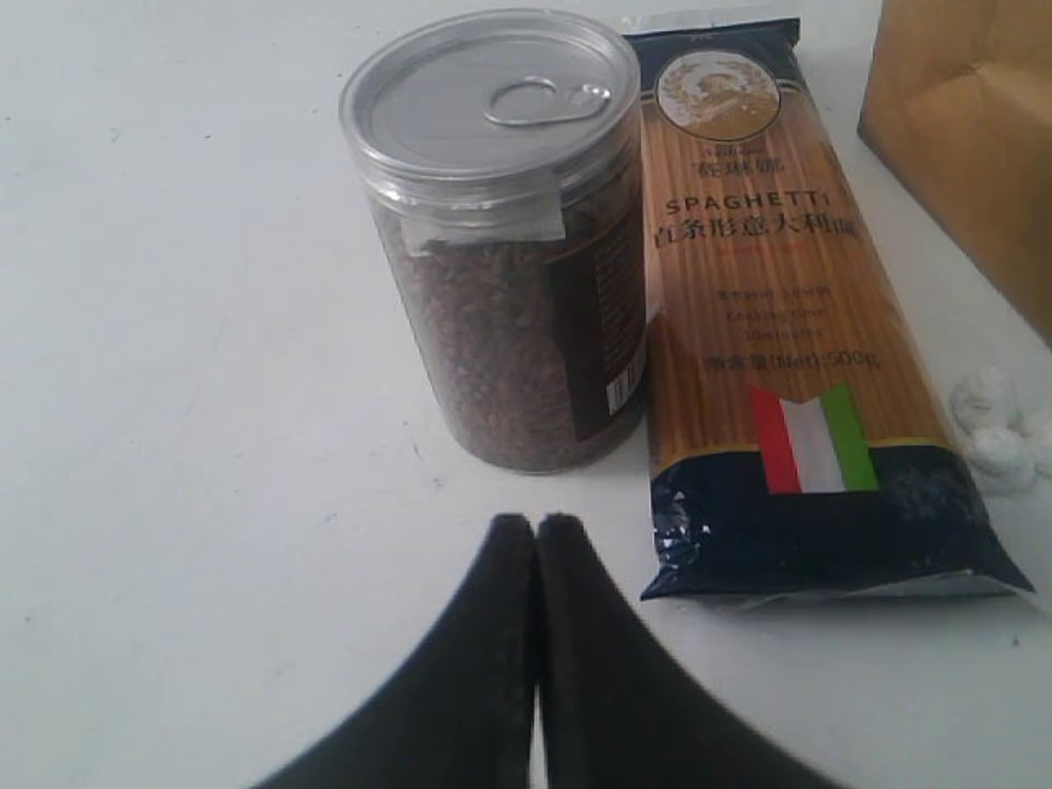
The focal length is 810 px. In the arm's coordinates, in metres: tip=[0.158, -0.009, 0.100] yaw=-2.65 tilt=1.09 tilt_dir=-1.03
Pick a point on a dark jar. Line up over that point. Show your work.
Dark jar: at (502, 280)
Where the gripper would land: (568, 784)
Error right in the picture ≈ -0.010 m
Error up in the picture ≈ 0.091 m
Picture right, in the arm's axes = (cos(yaw), sin(yaw)) = (cos(-2.65), sin(-2.65)) = (-0.882, -0.472)
Picture up, in the arm's axes = (-sin(yaw), cos(yaw)) = (0.472, -0.882)
Move = error right × picture right + error up × picture up = -0.010 × (-0.882, -0.472) + 0.091 × (0.472, -0.882) = (0.052, -0.076) m
Goal = tip + move = (0.158, -0.009) + (0.052, -0.076) = (0.210, -0.085) m
Length of the move = √(0.052² + (-0.076)²) = 0.092 m
Lined up before moving (within 0.02 m)? 0.092 ≥ 0.02, so no
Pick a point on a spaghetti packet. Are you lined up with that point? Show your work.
Spaghetti packet: at (775, 296)
Where the gripper would land: (568, 784)
Error right in the picture ≈ 0.073 m
Error up in the picture ≈ 0.136 m
Picture right, in the arm's axes = (cos(yaw), sin(yaw)) = (cos(-2.65), sin(-2.65)) = (-0.882, -0.472)
Picture up, in the arm's axes = (-sin(yaw), cos(yaw)) = (0.472, -0.882)
Move = error right × picture right + error up × picture up = 0.073 × (-0.882, -0.472) + 0.136 × (0.472, -0.882) = (0.000, -0.154) m
Goal = tip + move = (0.158, -0.009) + (0.000, -0.154) = (0.158, -0.163) m
Length of the move = √(0.000² + (-0.154)²) = 0.154 m
Lined up (within 0.02 m)? 0.154 ≥ 0.02, so no
